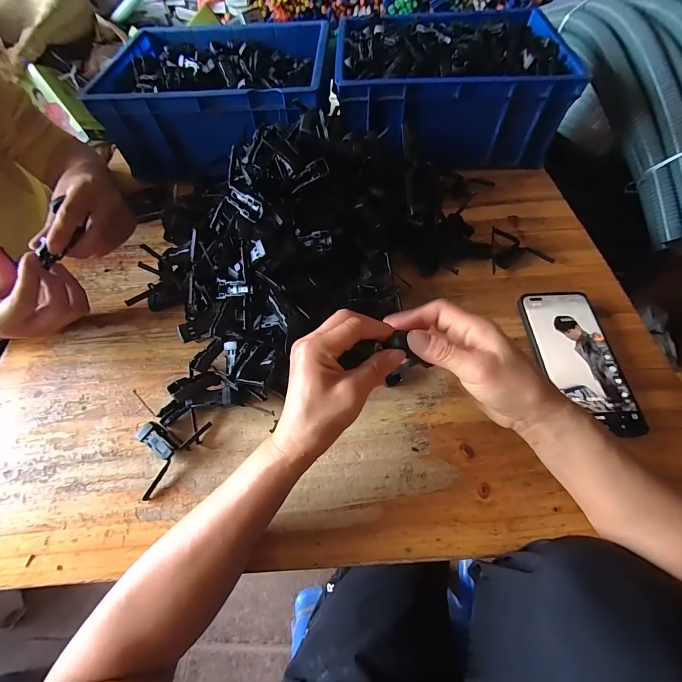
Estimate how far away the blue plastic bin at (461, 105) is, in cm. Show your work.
Edges: (335, 90), (588, 78)
True span parallel to the image plane ≈ 42.1 cm
Apparent span = √((588 − 335)² + (90 − 78)²) = 253 px
Focal length ≈ 330 px
Depth = focal length × true span / apparent span = 330 × 42.1 / 253 = 54.9 cm
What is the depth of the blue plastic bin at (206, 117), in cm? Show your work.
Edges: (80, 98), (329, 89)
True span parallel to the image plane ≈ 42.0 cm
Apparent span = √((329 − 80)² + (98 − 89)²) = 249 px
Depth = focal length × true span / apparent span = 330 × 42.0 / 249 = 55.7 cm
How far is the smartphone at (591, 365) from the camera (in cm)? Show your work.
Edges: (547, 292), (616, 435)
True span parallel to the image plane ≈ 16.9 cm
Apparent span = √((616 − 547)² + (435 − 292)²) = 159 px
Depth = focal length × true span / apparent span = 330 × 16.9 / 159 = 35.1 cm
